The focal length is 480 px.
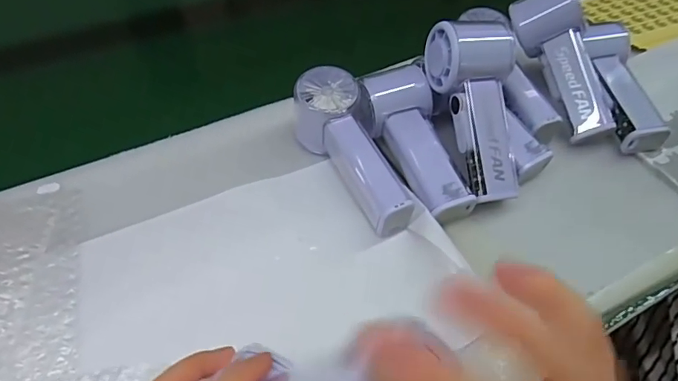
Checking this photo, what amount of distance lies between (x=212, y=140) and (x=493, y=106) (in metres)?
0.25

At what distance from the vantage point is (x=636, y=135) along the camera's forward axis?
0.43 meters

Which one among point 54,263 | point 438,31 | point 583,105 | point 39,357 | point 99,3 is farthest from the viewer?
point 99,3

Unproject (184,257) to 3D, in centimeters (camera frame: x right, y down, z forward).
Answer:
(-12.0, 5.2, 37.4)

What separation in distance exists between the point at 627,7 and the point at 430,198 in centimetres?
43.8

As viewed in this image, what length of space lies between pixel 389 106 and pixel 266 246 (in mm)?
163

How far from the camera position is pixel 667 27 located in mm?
580

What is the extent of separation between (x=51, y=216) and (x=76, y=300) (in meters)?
0.08

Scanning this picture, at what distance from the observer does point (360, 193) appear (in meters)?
0.41

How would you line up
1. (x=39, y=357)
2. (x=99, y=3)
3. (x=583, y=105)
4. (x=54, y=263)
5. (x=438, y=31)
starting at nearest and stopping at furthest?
(x=39, y=357)
(x=54, y=263)
(x=438, y=31)
(x=583, y=105)
(x=99, y=3)

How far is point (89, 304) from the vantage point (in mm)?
341

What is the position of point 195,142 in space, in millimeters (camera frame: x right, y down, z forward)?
(-132, -44, 444)

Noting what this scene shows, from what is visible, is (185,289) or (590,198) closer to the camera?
(185,289)

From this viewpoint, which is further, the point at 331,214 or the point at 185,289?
the point at 331,214

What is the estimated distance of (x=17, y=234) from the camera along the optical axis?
35.9cm

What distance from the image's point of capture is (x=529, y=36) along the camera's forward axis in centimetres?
46.7

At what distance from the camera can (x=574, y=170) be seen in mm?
479

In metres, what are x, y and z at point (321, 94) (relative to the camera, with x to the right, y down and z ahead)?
(-0.015, -0.082, 0.413)

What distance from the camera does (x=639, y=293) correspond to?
1.238ft

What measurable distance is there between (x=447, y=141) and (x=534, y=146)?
0.245 feet

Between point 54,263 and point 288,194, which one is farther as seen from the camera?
point 288,194

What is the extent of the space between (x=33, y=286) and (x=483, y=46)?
1.249 feet

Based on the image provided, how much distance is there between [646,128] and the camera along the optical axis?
43.3 cm
